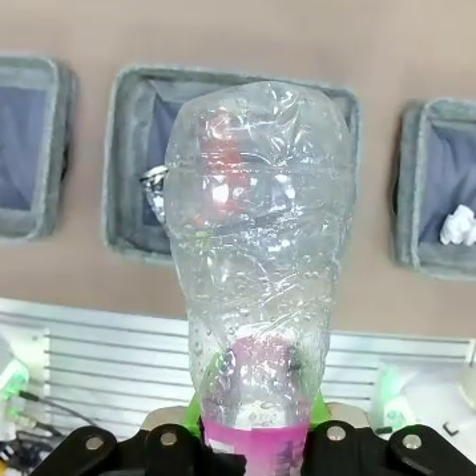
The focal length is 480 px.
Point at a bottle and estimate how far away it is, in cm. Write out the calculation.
Location: (259, 274)
Endpoints: (238, 452), (268, 81)
Size in the image = √((268 - 238)² + (452 - 81)²) = 372 px
Actual size ≈ 8.5 cm
Depth = focal length · actual size / size in the image = 480 · 8.5 / 372 = 11.0 cm
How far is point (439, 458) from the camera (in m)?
0.096
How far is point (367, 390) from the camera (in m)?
0.817
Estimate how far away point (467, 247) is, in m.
0.623
